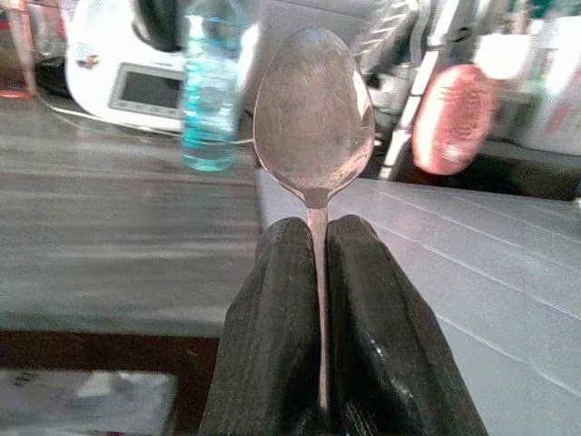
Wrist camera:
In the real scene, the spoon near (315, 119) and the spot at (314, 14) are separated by 804mm, point to point.
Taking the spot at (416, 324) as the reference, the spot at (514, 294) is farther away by 268mm.
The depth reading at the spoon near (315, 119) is 122mm.
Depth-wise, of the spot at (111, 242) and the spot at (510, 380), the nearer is the spot at (510, 380).
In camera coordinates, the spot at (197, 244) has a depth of 318mm.
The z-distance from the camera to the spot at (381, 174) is 581mm.
